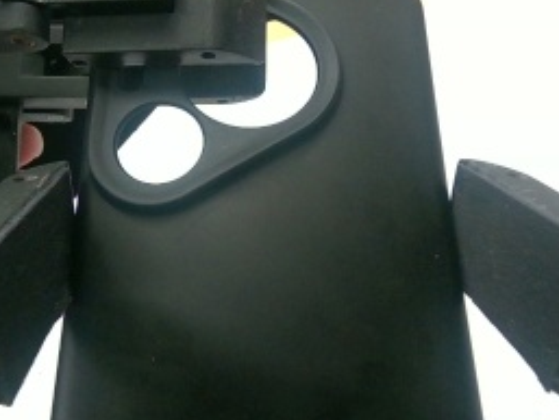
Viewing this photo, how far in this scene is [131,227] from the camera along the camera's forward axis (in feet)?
0.267

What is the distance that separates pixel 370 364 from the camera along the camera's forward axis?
0.272 feet

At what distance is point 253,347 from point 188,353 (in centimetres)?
1.1

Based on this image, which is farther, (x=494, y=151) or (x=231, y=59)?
(x=494, y=151)

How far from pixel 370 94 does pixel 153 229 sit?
50 millimetres

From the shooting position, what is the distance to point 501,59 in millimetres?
290

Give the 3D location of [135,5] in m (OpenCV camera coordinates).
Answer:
(-0.027, -0.038, 0.085)

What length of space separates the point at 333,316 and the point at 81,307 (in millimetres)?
44

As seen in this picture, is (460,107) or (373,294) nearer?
(373,294)

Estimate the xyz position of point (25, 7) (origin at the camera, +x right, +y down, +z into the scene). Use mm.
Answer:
(-47, -37, 81)

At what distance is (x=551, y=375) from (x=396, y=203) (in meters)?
0.035

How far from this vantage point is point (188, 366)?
0.079 meters

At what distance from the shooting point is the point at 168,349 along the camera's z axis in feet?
0.259

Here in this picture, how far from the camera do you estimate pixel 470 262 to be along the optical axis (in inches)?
3.57

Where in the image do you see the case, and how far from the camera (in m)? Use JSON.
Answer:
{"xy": [279, 307], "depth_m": 0.082}

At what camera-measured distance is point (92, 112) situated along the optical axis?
9.4 cm

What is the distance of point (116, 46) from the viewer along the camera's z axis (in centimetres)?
8.6

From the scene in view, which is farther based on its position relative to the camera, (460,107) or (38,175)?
(460,107)
